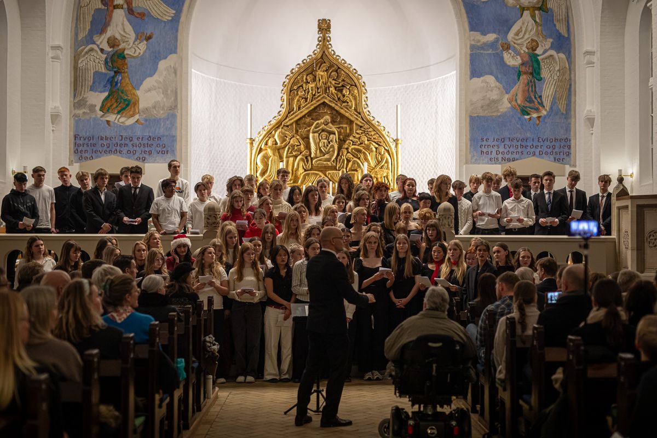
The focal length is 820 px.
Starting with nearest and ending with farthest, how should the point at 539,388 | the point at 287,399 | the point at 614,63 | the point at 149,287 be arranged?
the point at 539,388
the point at 149,287
the point at 287,399
the point at 614,63

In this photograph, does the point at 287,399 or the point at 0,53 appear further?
the point at 0,53

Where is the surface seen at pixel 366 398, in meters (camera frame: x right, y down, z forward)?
(0.41, 1.96, 9.01)

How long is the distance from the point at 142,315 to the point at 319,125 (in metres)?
13.3

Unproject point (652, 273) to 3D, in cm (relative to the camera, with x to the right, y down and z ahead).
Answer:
(462, 78, 1173)

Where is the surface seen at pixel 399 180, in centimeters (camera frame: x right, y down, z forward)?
(118, -64, 1364)

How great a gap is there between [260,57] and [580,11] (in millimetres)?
7707

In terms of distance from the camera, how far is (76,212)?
13500 mm

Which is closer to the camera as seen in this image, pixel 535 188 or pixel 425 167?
pixel 535 188

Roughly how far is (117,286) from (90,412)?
5.51ft

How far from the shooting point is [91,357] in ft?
14.3

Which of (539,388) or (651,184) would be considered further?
(651,184)

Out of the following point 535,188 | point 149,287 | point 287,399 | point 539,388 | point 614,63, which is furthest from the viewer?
point 614,63

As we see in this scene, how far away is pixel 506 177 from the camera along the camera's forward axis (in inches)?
558

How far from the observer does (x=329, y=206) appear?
11461 millimetres

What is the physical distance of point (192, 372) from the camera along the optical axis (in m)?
7.62

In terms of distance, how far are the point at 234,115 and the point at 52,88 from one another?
181 inches

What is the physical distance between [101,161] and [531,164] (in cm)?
936

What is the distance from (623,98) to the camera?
1739 cm

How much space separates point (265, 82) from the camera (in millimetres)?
20797

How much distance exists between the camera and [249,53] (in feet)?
67.4

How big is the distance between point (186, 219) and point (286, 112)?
6.87 m

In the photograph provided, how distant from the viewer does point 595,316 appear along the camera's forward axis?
5.44 meters
